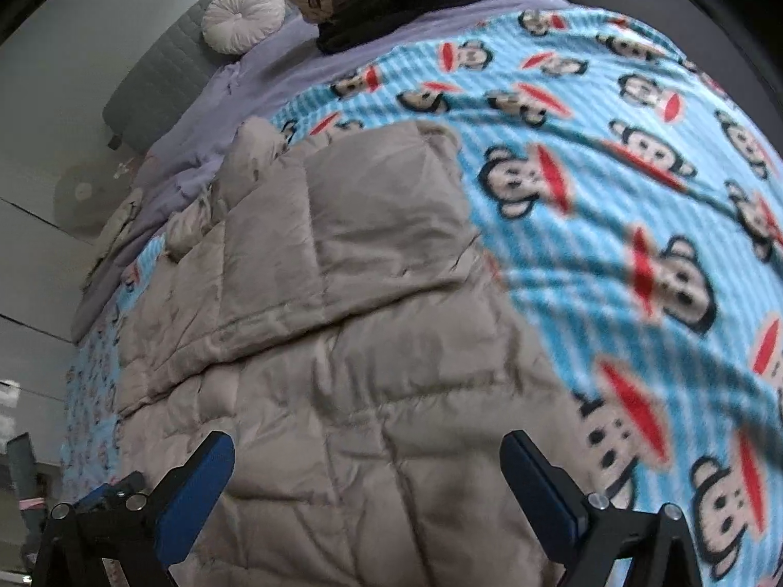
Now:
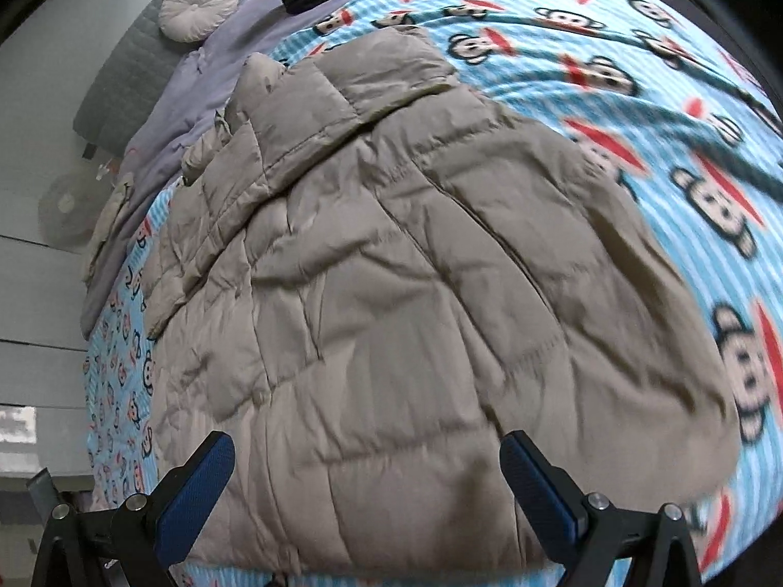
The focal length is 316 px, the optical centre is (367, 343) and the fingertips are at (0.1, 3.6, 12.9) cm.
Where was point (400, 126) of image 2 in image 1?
[372, 343]
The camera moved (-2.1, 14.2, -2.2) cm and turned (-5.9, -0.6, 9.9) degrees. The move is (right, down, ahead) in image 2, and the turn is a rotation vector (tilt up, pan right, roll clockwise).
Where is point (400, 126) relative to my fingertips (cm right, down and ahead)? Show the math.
In image 1: (372, 343)
Lens distortion: too large to triangulate
Depth: about 19.2 cm
Right of the camera: about 2.5 cm
Down from the camera: about -16.1 cm
From the fingertips = (right, down, depth) - fingertips = (2.5, -16.1, 19.2) - (0.1, 3.6, 12.9) = (2.4, -19.7, 6.3) cm
Would closing now pinch that exact spot? no
